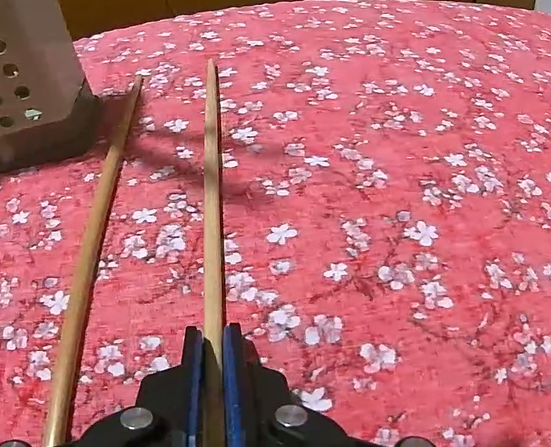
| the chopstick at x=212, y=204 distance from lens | 17 cm |
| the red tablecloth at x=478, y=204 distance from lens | 16 cm |
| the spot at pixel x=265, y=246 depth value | 15 cm |
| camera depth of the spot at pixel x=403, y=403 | 11 cm |
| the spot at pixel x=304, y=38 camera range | 27 cm |
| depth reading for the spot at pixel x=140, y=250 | 16 cm |
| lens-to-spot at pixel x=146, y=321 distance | 14 cm |
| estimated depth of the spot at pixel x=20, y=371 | 12 cm |
